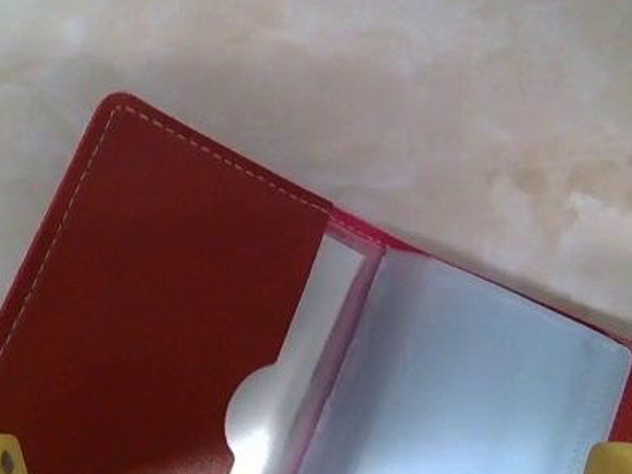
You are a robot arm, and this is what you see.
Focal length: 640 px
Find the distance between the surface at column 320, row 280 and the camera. 15.5 centimetres.
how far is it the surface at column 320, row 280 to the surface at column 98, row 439 6.2 centimetres.
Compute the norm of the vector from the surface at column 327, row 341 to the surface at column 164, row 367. 3.9 centimetres.
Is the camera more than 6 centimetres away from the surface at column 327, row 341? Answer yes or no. Yes.
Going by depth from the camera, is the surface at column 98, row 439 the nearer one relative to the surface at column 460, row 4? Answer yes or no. Yes.
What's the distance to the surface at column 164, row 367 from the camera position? 14.1 centimetres.
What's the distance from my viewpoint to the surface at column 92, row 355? 13.7 centimetres.
